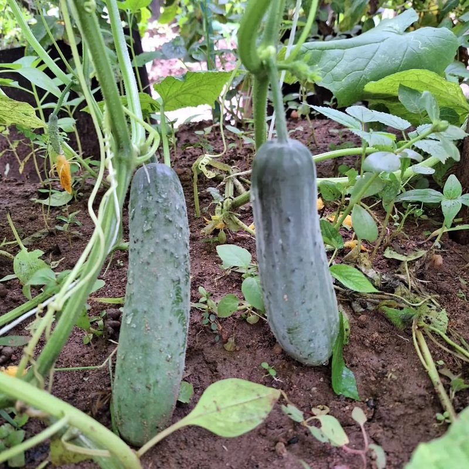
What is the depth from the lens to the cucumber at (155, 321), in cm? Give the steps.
Edge pixels: (164, 164), (139, 445)
Physical span parallel to the image plane ≈ 20.3 cm
Apparent span = √((164 − 139)² + (445 − 164)²) = 282 px
Focal length ≈ 460 px
Distance = focal length × physical span ÷ apparent span = 460 × 20.3 ÷ 282 = 33.1 cm
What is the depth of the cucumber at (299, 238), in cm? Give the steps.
Edge pixels: (273, 140), (310, 366)
Physical span parallel to the image plane ≈ 15.7 cm
Apparent span = √((310 − 273)² + (366 − 140)²) = 229 px
Distance = focal length × physical span ÷ apparent span = 460 × 15.7 ÷ 229 = 31.5 cm
